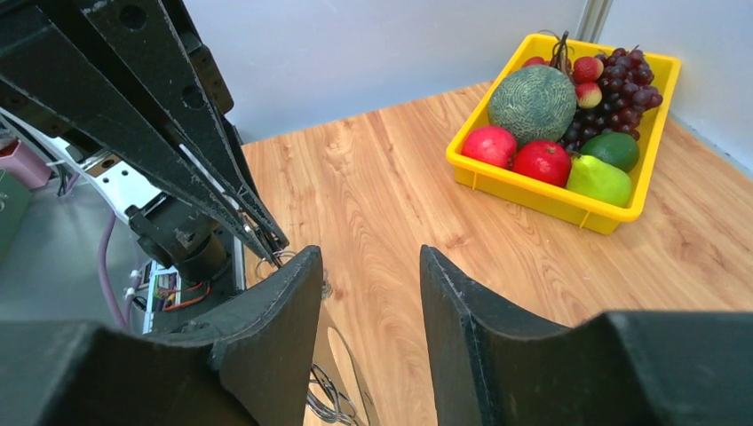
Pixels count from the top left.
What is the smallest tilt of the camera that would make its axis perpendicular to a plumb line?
51°
